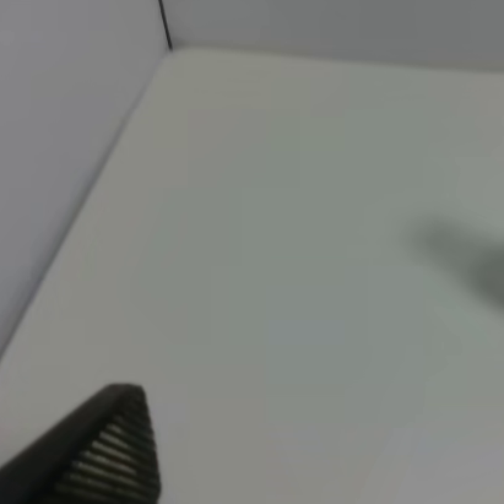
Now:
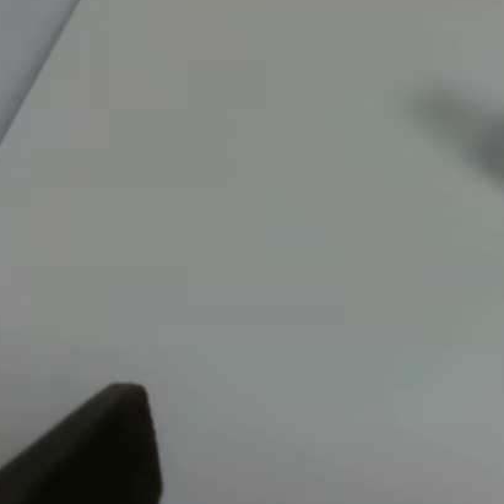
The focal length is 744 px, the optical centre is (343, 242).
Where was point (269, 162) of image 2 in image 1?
[281, 286]
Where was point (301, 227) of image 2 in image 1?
[310, 347]
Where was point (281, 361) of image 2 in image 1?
[292, 475]
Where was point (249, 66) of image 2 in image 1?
[264, 198]
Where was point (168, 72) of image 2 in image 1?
[192, 203]
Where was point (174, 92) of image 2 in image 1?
[197, 221]
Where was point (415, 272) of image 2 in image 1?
[414, 390]
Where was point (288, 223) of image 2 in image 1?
[299, 343]
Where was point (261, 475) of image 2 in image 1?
out of view
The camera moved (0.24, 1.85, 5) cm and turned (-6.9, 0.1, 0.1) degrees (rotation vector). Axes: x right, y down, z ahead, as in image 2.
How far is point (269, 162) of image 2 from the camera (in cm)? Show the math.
Match in image 1: (281, 286)
Lens distortion: small
With the camera's turn undone = (281, 286) rotated by (6.9, -0.1, -0.1) degrees = (280, 196)
Shift in y = 196 - 162 = 34 px
Pixels from centre = 196 - 242 = -46 px
Depth = (focal length · move down - pixels from centre · move ahead) / shift = (744 · 1.85 - (-46) · 5) / 34 = (1376.4 - (-230)) / 34 = 1606.4 / 34 = 47.2 cm
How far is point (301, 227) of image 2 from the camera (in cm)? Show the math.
Match in image 1: (310, 347)
Lens distortion: small
With the camera's turn undone = (310, 347) rotated by (6.9, -0.1, -0.1) degrees = (309, 257)
Shift in y = 257 - 227 = 30 px
Pixels from centre = 257 - 242 = 15 px
Depth = (focal length · move down - pixels from centre · move ahead) / shift = (744 · 1.85 - 15 · 5) / 30 = (1376.4 - 75) / 30 = 1301.4 / 30 = 43.4 cm
